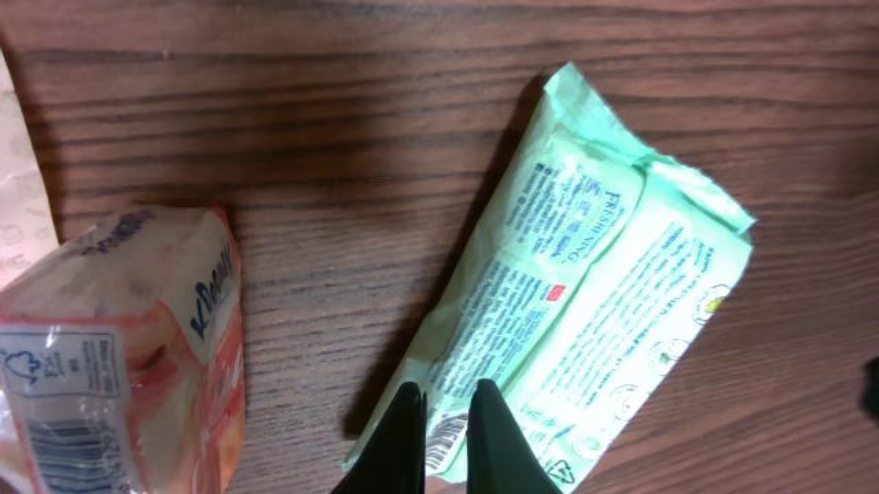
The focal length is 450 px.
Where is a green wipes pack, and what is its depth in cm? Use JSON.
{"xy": [591, 302], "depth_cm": 11.9}
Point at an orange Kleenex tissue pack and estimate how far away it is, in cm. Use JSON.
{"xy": [153, 345], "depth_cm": 6.9}
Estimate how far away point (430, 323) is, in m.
0.132
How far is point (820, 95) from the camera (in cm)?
13.9
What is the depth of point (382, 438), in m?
0.071
